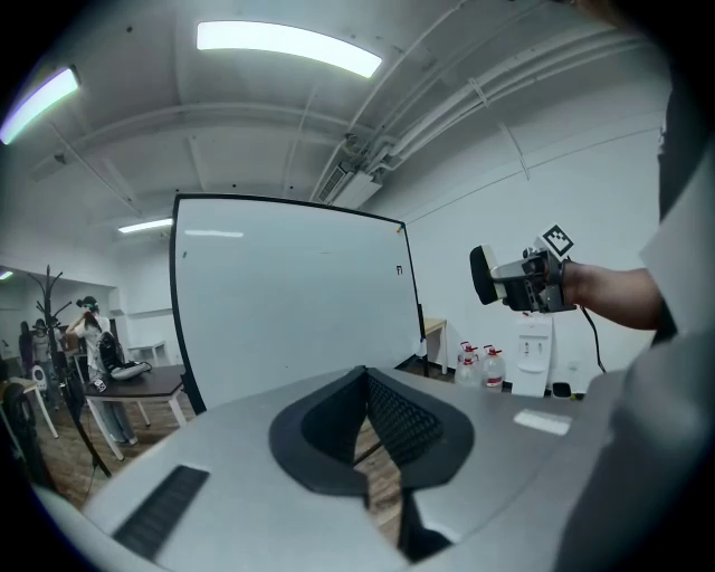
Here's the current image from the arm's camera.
**Determine whether the spot at pixel (432, 249) or the spot at pixel (264, 180) is closer to the camera.**
The spot at pixel (432, 249)

**Depth reading at the spot at pixel (362, 200)? Report lengths in metres.**
2.95 meters

**Say whether the spot at pixel (486, 242) sits closer to the lens than the spot at pixel (339, 297) does.**
No

**Estimate the distance between the camera and the spot at pixel (283, 146). Report lengths in metres.**
2.11 meters

